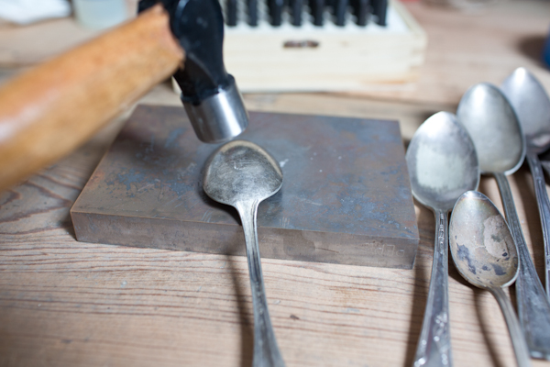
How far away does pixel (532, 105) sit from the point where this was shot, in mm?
Estimated at 345 millimetres.
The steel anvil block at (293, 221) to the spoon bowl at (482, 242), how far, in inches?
3.5 inches or so.
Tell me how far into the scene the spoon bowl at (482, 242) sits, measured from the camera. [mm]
Roughly 258 millimetres from the viewpoint.
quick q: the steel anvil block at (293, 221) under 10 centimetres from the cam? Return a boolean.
False
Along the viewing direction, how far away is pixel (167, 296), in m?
The depth is 0.246 metres.
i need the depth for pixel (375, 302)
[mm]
The depth is 245 millimetres.
